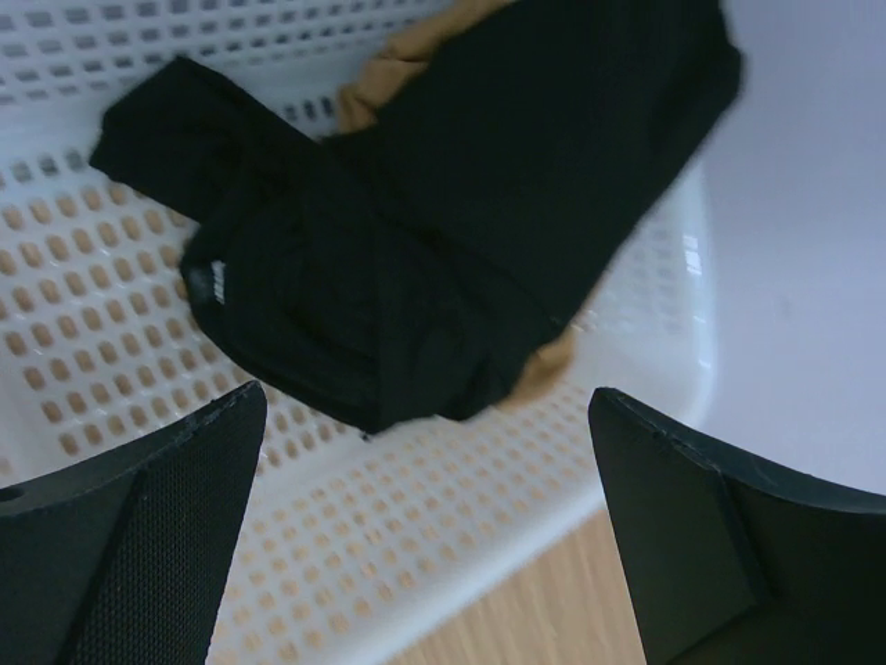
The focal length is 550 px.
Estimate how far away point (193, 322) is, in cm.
25.3
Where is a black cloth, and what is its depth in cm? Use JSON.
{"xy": [392, 263], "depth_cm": 25.3}
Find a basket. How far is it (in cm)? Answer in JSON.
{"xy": [370, 539], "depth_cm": 24.6}
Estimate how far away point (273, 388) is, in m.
0.274
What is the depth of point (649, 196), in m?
0.250
